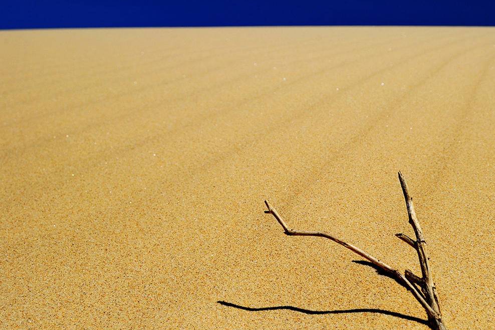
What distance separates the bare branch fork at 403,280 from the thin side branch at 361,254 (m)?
0.051 metres

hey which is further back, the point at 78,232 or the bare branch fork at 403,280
The point at 78,232

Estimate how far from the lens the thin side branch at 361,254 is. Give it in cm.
44.2 centimetres

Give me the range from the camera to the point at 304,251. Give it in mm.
560 millimetres

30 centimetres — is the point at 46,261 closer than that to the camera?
No

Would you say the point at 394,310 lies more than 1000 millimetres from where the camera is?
No

